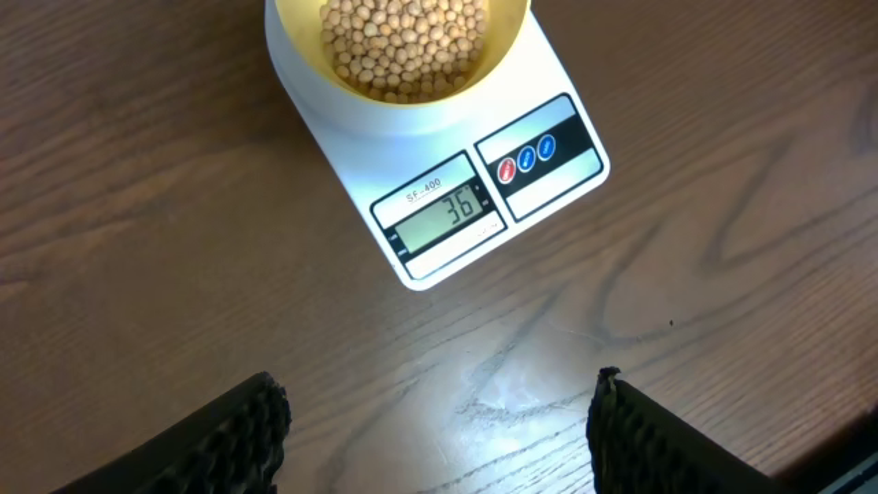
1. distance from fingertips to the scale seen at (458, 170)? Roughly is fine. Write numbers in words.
Nineteen centimetres
